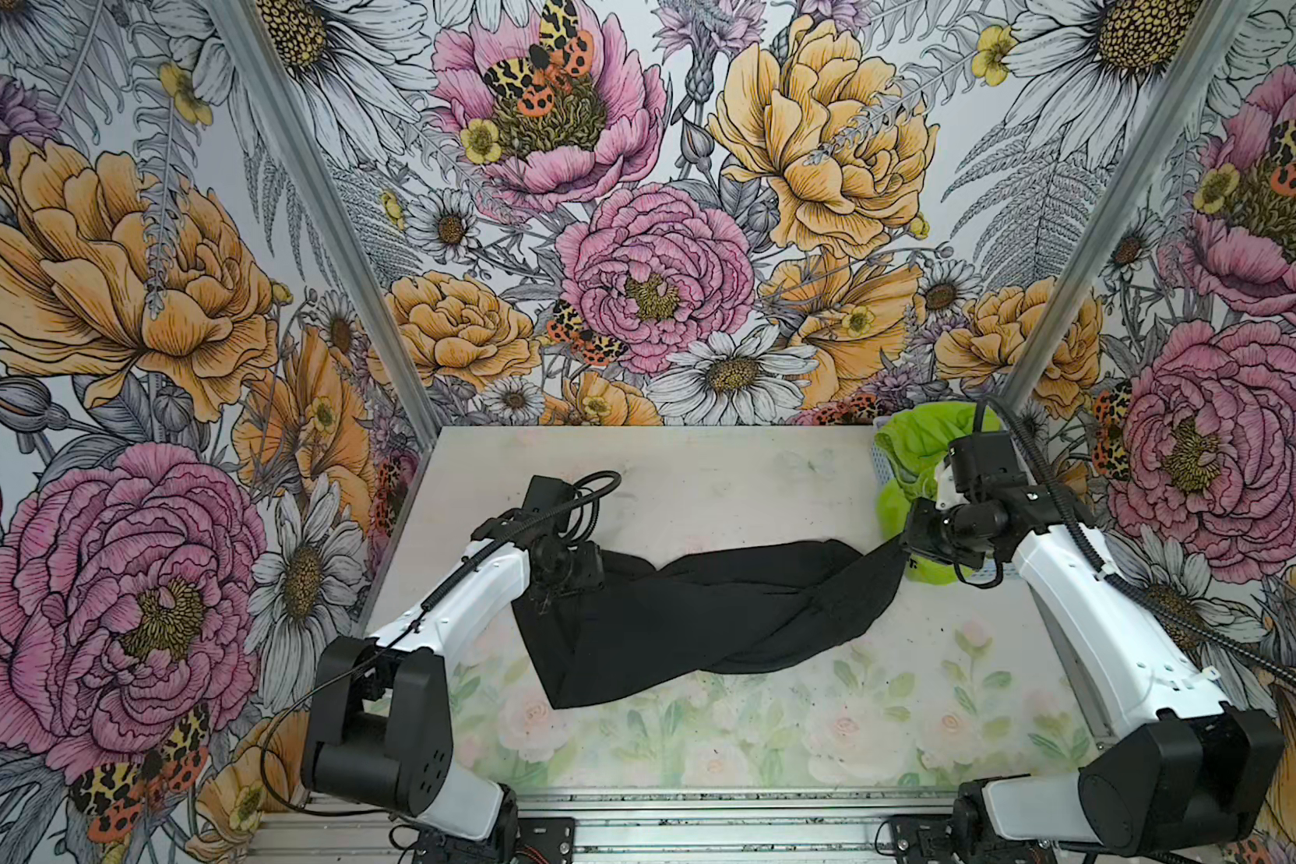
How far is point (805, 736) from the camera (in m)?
0.847
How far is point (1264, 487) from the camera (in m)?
0.697
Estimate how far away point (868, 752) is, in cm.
83.6
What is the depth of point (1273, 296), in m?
0.683
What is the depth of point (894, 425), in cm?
109.4
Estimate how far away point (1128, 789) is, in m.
0.426
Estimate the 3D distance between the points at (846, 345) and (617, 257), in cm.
45.5
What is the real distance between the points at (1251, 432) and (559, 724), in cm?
97.1
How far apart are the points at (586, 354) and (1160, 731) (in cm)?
98.8
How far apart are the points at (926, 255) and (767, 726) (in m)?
0.795
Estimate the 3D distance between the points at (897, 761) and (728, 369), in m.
0.732
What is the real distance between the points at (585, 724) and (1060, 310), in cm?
104.2
